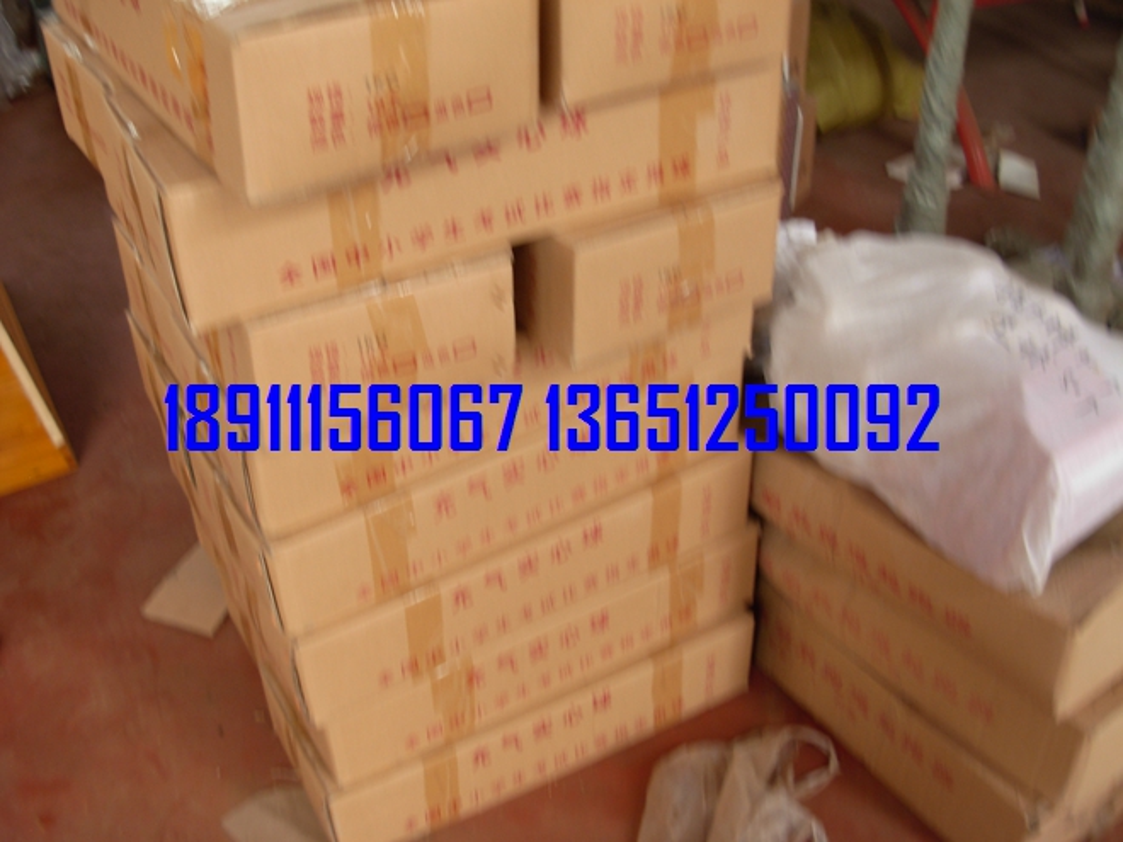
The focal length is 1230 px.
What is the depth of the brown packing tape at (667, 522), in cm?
170.3
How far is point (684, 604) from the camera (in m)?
1.791
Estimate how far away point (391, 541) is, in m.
1.463
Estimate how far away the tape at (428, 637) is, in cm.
155.7
